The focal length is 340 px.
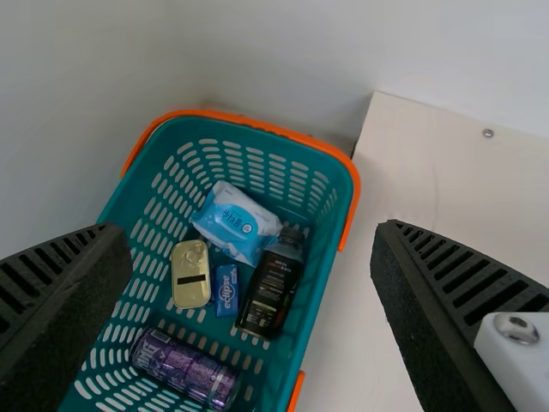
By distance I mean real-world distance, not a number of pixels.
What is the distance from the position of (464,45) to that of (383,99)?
0.416 feet

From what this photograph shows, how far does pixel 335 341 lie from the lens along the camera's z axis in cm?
37.6

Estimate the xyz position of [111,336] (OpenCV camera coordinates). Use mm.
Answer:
(-215, 180, 439)

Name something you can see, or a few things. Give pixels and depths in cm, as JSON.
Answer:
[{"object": "gold tin", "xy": [190, 264], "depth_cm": 50.6}, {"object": "small blue packet", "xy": [226, 292], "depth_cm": 51.2}]

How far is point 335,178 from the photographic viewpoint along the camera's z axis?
424 mm

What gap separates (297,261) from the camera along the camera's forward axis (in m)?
0.486

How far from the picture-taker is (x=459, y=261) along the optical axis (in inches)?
3.49

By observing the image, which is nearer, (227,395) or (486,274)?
(486,274)

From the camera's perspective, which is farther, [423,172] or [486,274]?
[423,172]

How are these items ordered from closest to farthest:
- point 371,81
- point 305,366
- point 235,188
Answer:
point 305,366 < point 371,81 < point 235,188

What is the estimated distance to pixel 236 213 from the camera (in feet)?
1.766

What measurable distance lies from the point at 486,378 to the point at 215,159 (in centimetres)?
48.7

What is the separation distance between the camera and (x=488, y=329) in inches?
2.47

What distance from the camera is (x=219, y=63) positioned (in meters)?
0.580

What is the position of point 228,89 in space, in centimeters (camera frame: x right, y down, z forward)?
(-8.7, -20.9, 63.1)

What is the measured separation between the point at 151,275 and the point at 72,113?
241 millimetres

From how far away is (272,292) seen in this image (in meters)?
0.466

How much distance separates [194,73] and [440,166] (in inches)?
17.77
